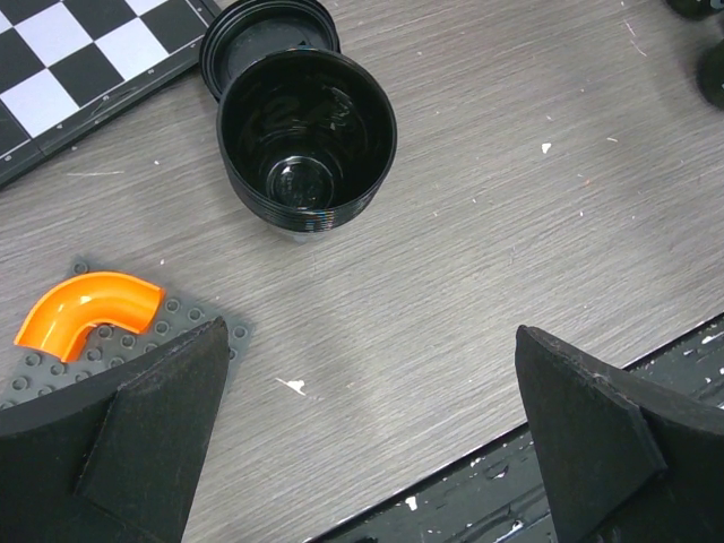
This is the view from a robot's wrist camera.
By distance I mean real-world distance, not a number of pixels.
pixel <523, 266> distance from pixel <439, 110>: 14.4 centimetres
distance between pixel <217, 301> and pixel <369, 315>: 10.9 centimetres
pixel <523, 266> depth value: 38.8 centimetres
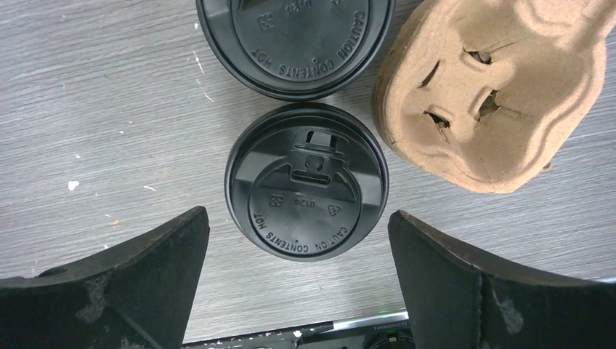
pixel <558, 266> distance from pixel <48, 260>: 49.2 centimetres
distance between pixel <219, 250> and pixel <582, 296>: 27.8 centimetres
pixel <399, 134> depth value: 17.5 centimetres
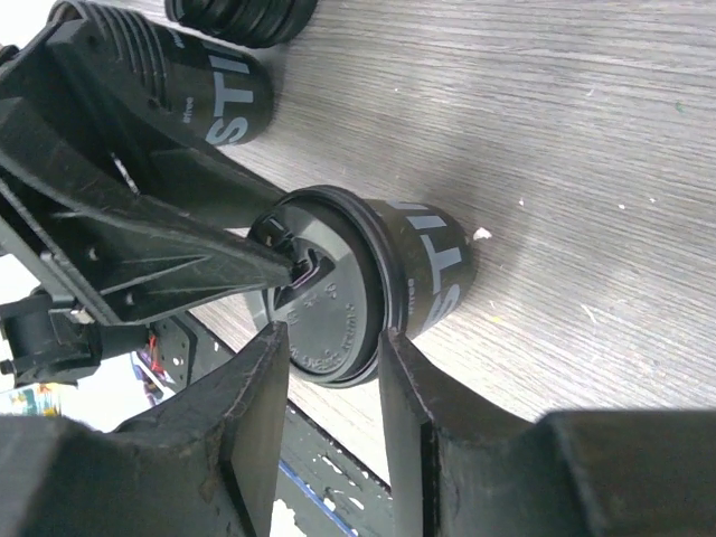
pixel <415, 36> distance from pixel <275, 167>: 14.3 centimetres
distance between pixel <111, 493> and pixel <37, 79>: 18.9 centimetres
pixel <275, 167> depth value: 36.1 centimetres
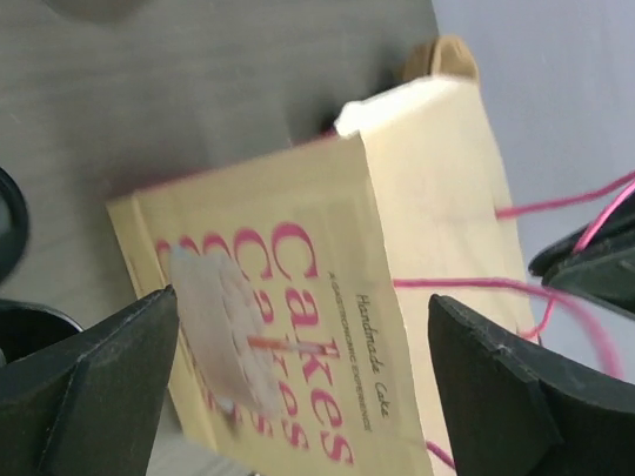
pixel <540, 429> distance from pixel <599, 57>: 76.3 centimetres
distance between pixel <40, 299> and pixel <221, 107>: 23.7 centimetres
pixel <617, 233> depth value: 23.9 centimetres
